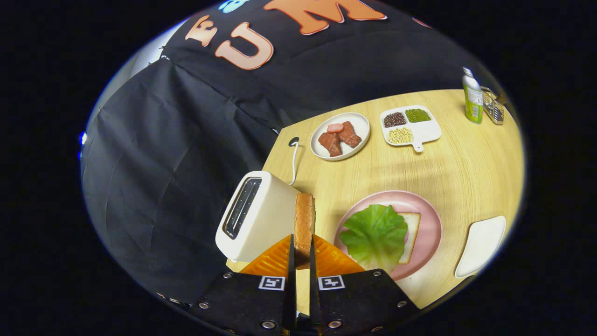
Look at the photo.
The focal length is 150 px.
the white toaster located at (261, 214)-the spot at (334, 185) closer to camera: the white toaster located at (261, 214)
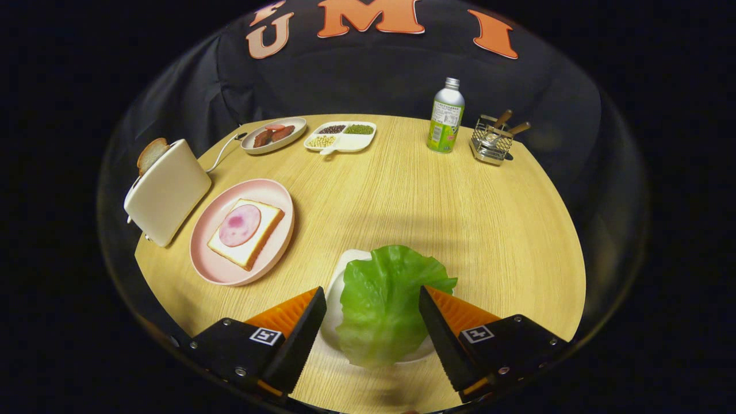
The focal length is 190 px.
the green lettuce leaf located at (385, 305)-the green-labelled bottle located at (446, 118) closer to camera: the green lettuce leaf
